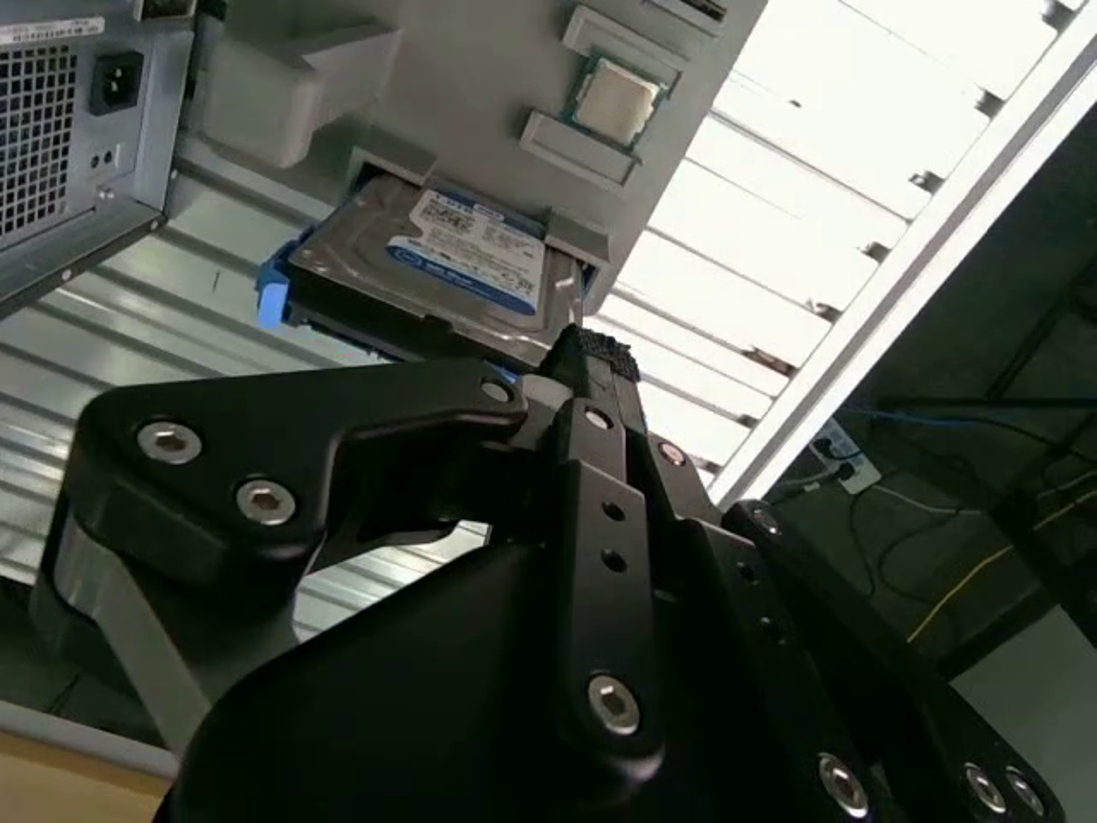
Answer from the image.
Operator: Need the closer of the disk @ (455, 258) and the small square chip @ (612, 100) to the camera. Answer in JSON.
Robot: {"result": "disk"}
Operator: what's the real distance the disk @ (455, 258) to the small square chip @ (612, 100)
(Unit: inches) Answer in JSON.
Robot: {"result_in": 4}
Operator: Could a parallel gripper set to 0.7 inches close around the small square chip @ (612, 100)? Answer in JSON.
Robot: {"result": false}
